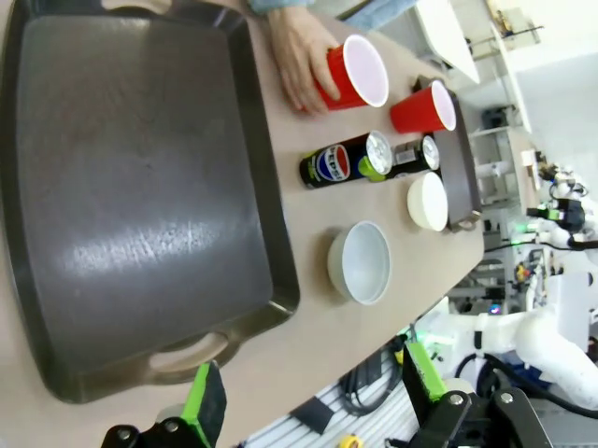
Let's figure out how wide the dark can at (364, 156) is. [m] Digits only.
0.046
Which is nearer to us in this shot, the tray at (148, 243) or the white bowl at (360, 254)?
tray
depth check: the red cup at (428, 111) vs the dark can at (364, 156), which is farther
red cup
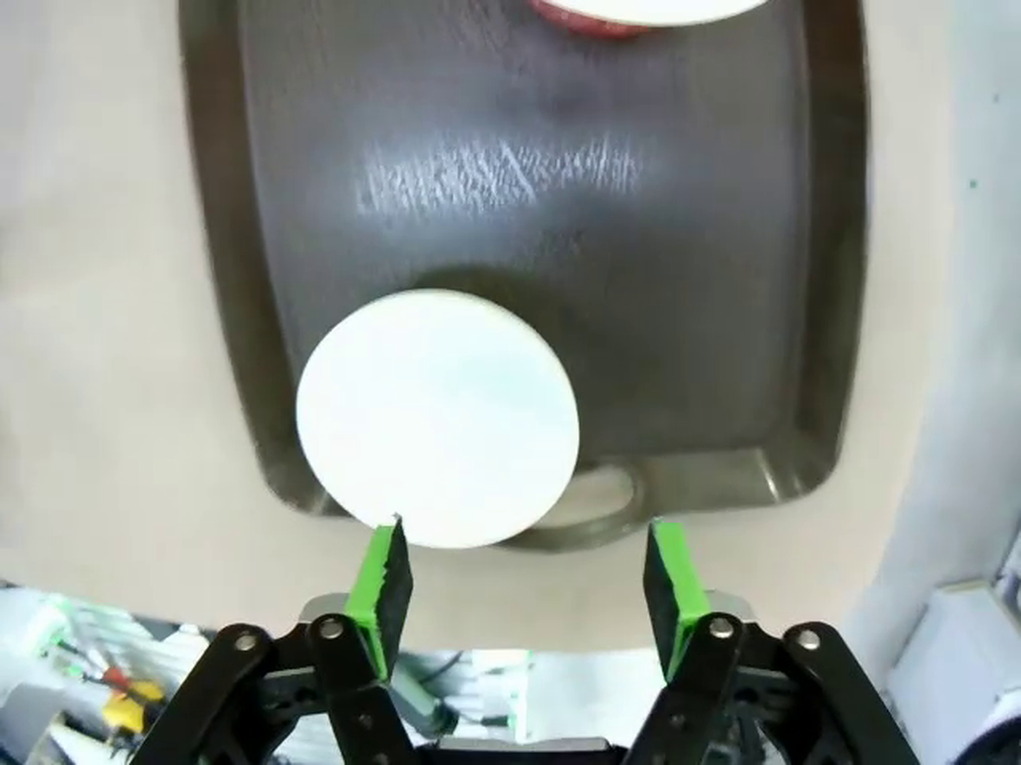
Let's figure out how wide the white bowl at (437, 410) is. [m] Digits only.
0.111
